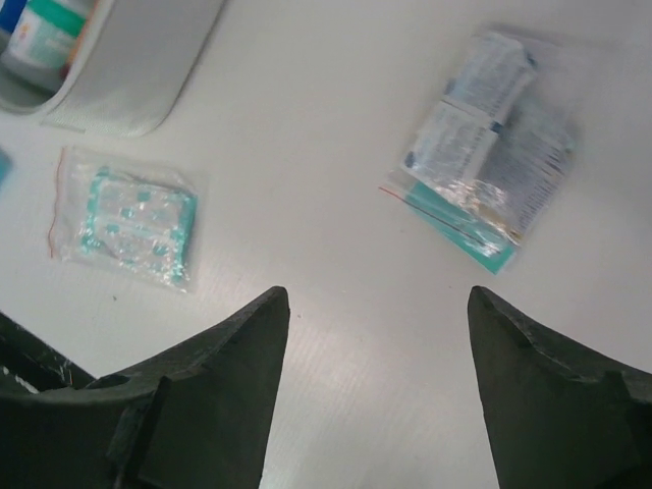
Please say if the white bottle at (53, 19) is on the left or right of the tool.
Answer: left
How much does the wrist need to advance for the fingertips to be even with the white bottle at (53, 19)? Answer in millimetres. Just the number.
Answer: 206
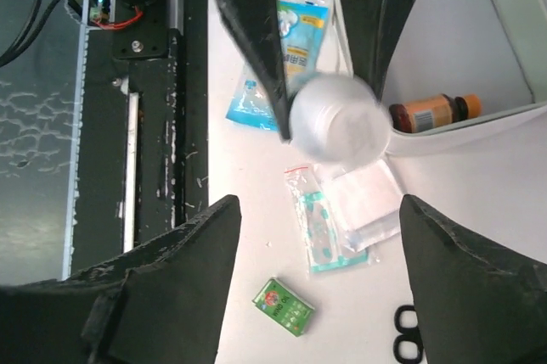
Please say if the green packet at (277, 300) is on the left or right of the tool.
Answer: left
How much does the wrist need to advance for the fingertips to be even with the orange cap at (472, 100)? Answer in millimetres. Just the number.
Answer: 234
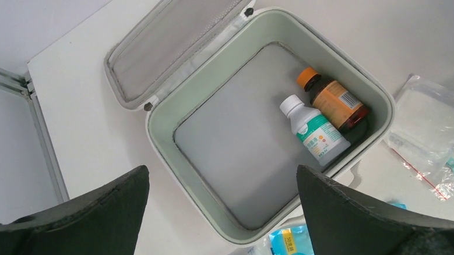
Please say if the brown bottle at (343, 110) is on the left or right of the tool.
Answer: right
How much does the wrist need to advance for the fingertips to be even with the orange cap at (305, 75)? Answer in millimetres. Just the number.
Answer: 205
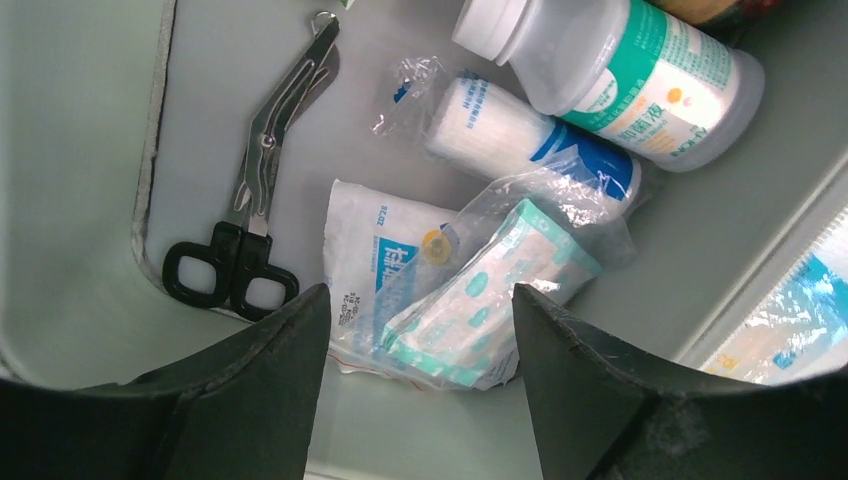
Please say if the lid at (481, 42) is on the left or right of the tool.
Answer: right
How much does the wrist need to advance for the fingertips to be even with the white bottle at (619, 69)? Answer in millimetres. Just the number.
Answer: 45
